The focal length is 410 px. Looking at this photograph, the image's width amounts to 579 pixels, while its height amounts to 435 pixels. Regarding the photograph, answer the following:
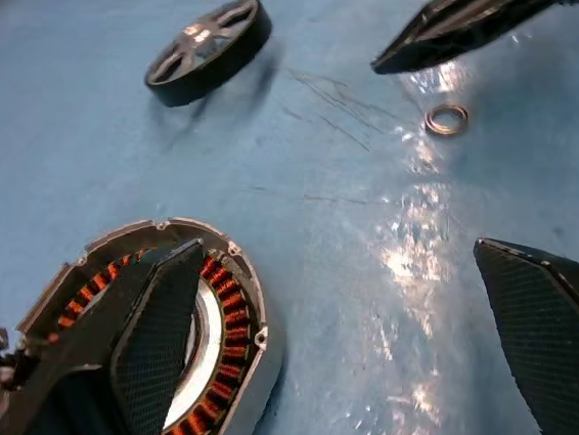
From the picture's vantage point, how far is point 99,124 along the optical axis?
0.277 metres

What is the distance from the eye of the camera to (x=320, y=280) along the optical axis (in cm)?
17.2

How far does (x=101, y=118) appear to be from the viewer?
0.280 meters

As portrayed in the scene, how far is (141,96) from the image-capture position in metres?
0.279

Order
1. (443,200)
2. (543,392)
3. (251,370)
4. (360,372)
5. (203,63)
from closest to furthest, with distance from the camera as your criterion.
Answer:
(543,392), (251,370), (360,372), (443,200), (203,63)

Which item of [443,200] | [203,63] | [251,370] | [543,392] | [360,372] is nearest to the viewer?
[543,392]

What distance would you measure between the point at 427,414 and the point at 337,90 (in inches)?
6.55

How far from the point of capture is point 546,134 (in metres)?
0.174

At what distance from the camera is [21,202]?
0.853ft

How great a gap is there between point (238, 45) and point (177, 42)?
0.053m

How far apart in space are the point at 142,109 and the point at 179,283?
0.707 feet

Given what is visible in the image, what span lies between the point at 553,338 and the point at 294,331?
10.6 centimetres

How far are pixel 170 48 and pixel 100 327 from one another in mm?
228

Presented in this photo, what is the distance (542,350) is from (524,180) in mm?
112

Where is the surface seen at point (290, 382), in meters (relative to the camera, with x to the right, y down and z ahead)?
(0.000, 0.063, 0.154)

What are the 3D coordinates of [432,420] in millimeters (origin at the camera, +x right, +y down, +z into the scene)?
(48, 69, 134)

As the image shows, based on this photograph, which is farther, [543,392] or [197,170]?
[197,170]

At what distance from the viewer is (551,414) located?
0.072 m

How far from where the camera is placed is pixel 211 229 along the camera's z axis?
15.5 centimetres

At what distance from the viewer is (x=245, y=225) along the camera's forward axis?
7.80 inches

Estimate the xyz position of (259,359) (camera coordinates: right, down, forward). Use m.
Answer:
(-0.009, 0.045, 0.128)

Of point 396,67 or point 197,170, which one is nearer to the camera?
point 396,67

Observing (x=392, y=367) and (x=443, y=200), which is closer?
(x=392, y=367)
